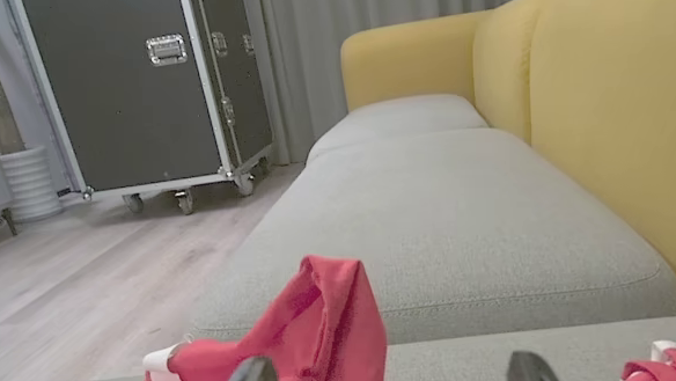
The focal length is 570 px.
The range offset of the point at <252, 196> beyond the point at <528, 151> is one hundred seventy-one centimetres.
The range offset of the black flight case seen at <140, 38> beyond the point at <75, 315> is ninety-one centimetres.
The distance of the point at <244, 77> from the black flight case seen at <140, 38> is about sixty-three centimetres.
Along the camera's viewing axis, the point at <244, 77> is three hundred eleven centimetres out.
Relative to the camera, the point at <309, 72> sits at a depth of three hundred sixty-one centimetres.
